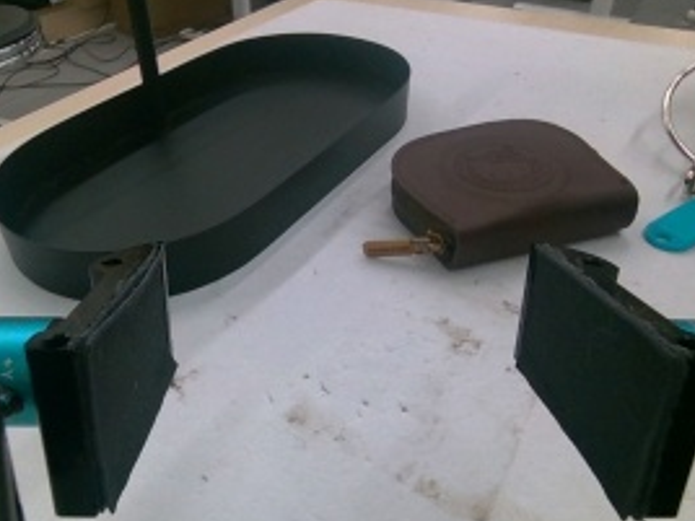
What's the distance from my viewpoint to the spot at pixel (270, 395)? Reply in plain English.
Answer: 21.1 centimeters.
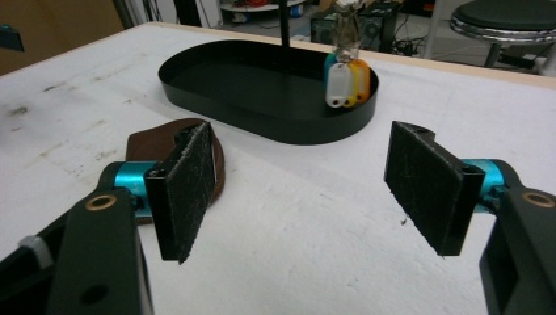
What's the distance from my viewpoint to the spot at pixel (38, 43)? Reply in plain English.
Answer: 151.4 centimeters.
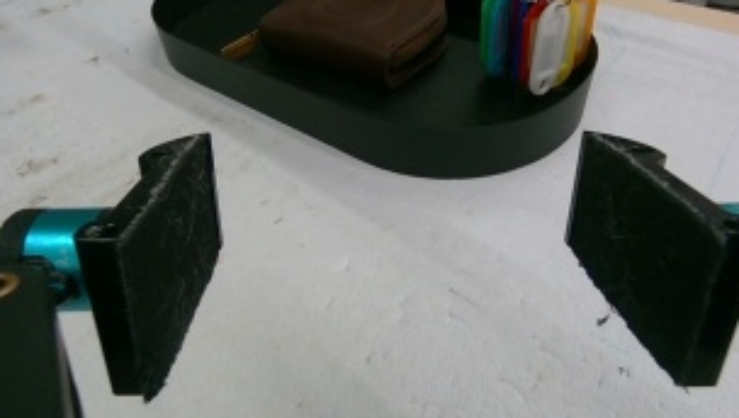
What's the distance from my viewpoint to the spot at pixel (723, 392)? Reply in plain English.
Answer: 17.2 centimeters.
